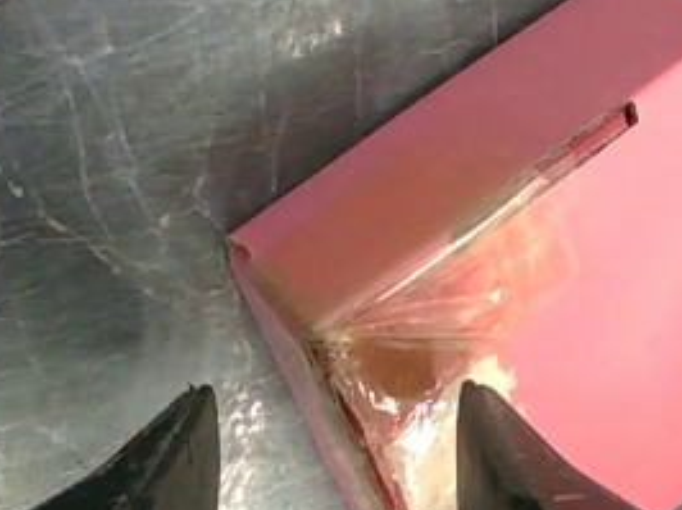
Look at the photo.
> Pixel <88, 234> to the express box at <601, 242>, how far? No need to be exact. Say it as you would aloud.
Eight centimetres
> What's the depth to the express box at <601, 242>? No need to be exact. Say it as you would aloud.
Sixteen centimetres
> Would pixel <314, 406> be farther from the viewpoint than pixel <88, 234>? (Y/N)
Y
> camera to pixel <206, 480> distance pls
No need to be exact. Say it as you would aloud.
Thirteen centimetres
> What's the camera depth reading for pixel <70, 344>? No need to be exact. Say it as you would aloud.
Fourteen centimetres
